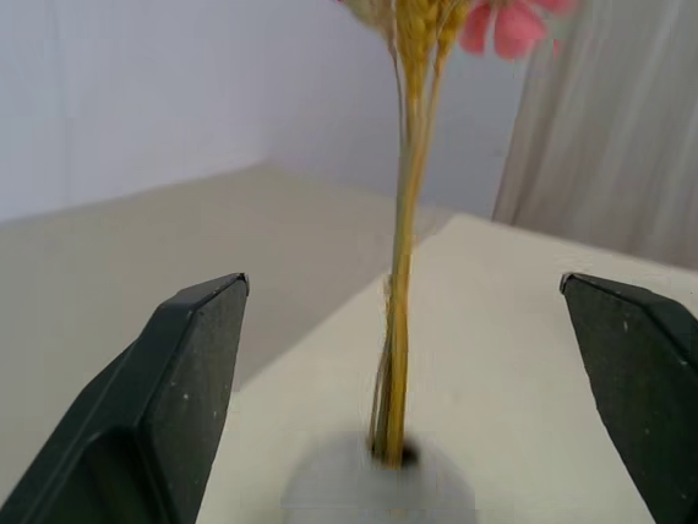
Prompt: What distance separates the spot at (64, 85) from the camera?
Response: 21.7 inches

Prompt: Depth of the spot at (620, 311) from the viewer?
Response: 3.2 inches

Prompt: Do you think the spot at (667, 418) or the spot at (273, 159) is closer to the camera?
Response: the spot at (667, 418)

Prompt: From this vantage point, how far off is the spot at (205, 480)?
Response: 3.1 inches

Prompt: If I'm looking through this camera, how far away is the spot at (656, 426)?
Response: 2.8 inches

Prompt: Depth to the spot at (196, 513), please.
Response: 2.9 inches

